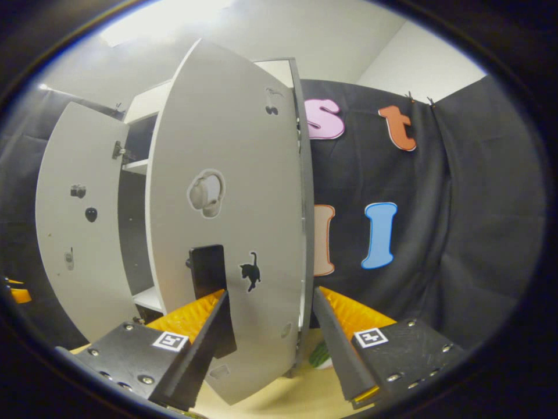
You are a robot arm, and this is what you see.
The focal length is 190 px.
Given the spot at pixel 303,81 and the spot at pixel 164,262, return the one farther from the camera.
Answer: spot at pixel 303,81
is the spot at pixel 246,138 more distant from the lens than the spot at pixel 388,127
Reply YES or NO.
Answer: NO
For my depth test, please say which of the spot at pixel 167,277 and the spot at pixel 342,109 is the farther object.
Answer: spot at pixel 342,109
